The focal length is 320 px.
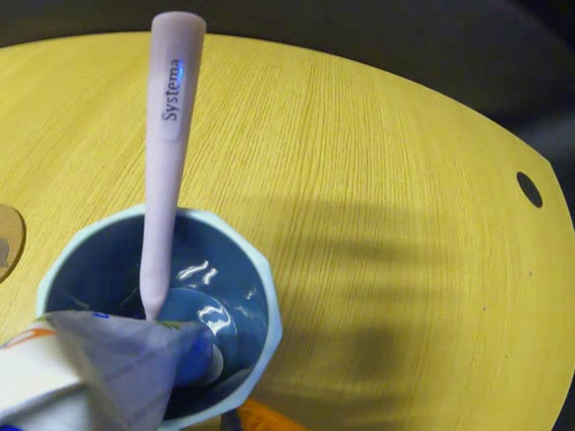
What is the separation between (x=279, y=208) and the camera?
0.22m

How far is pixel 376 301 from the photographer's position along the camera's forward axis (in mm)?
199

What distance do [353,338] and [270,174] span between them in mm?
142

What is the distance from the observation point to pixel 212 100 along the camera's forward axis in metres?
0.28

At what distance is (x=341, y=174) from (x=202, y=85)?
0.17m

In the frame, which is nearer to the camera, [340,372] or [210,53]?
[340,372]

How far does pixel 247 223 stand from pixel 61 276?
5.53 inches

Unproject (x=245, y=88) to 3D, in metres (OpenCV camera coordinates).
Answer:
(-0.031, -0.148, 0.300)

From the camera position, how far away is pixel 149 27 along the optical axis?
14.18 inches

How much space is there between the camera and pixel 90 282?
0.09 meters

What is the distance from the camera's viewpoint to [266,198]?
0.740ft

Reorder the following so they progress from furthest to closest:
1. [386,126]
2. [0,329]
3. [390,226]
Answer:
[386,126]
[390,226]
[0,329]

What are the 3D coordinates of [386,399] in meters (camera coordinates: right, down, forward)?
(0.075, 0.122, 0.164)

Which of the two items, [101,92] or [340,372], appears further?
[101,92]

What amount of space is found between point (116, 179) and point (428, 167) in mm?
278

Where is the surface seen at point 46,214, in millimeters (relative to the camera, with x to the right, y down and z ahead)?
(-175, -8, 185)

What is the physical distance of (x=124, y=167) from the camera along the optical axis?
21.9 cm

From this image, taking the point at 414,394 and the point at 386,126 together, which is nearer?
the point at 414,394

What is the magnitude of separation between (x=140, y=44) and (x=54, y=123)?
0.647 ft

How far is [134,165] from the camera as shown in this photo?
22.2 centimetres

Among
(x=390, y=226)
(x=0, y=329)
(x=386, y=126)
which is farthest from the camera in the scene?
(x=386, y=126)

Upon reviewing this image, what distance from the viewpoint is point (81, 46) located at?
332mm

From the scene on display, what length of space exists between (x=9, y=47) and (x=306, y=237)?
63.5 cm
